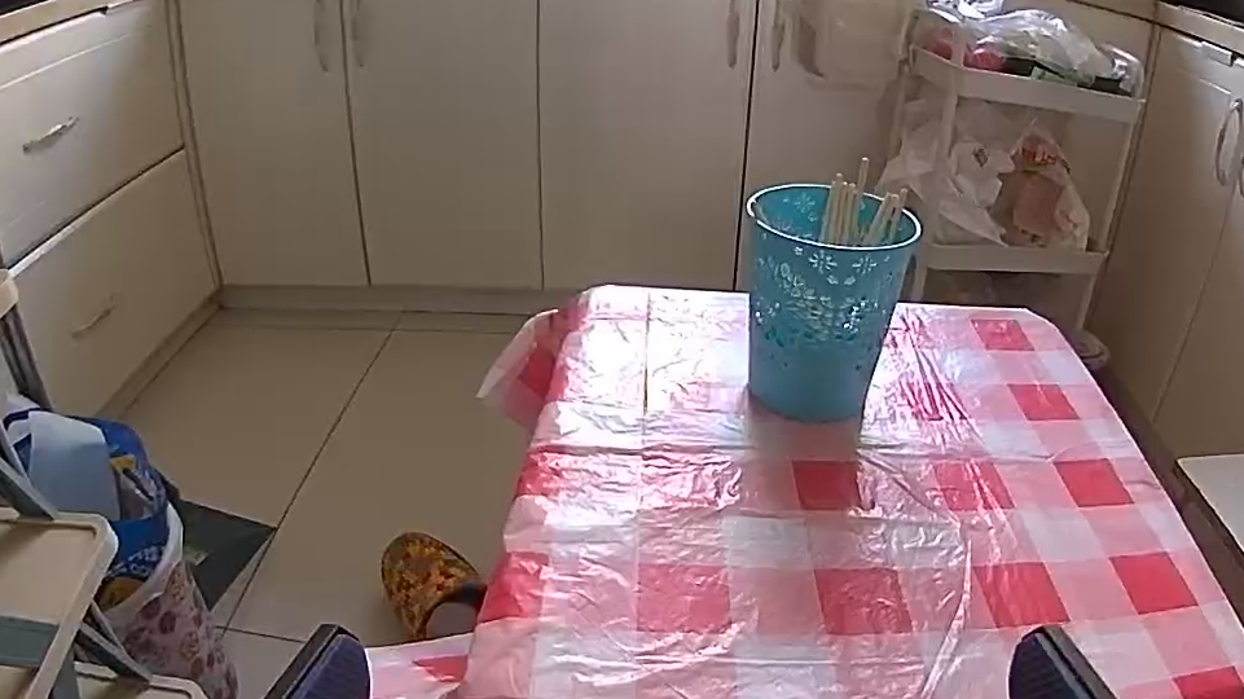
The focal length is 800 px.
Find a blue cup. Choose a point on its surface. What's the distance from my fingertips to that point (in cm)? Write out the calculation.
Where the fingertips would meet: at (682, 617), depth ≈ 13.1 cm
Blue cup: at (827, 320), depth ≈ 57.2 cm
Ahead = object depth - fingertip depth = 57.2 - 13.1 = 44.1 cm
Right of the fingertips ≈ 10.5 cm
Down from the fingertips ≈ -10.0 cm
Distance = √(ahead² + right² + down²) = √(44.1² + 10.5² + (-10.0)²) = 46.4 cm
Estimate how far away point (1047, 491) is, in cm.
56.7
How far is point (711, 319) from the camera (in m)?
0.753
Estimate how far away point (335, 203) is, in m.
1.424
